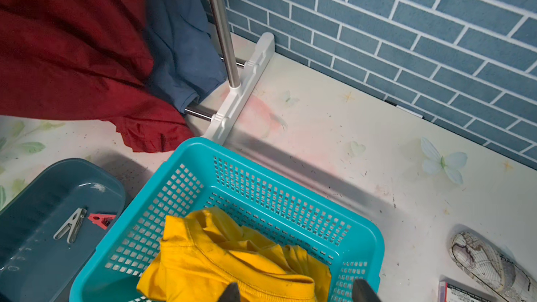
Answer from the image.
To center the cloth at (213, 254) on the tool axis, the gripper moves 11 cm to the left and 18 cm down.
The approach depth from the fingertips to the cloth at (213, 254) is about 18 cm.
